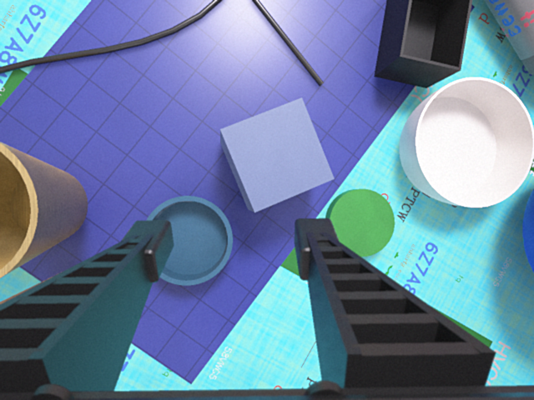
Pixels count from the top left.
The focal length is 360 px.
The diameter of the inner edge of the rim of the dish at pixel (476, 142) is 9.2 cm.
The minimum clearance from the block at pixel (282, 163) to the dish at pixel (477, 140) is 7.1 cm.
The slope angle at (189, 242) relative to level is 0 degrees.
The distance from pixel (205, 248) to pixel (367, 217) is 12.5 cm.
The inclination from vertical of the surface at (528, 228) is 28 degrees.
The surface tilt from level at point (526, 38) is 81 degrees.
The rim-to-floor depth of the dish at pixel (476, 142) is 3.1 cm.
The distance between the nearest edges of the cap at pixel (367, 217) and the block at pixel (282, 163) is 2.2 cm.
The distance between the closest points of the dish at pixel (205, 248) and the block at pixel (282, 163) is 1.7 cm.
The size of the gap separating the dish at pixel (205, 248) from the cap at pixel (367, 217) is 7.4 cm.
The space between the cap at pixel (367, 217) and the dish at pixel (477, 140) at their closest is 2.6 cm.
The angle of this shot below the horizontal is 83 degrees.
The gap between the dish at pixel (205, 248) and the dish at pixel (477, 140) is 14.2 cm.
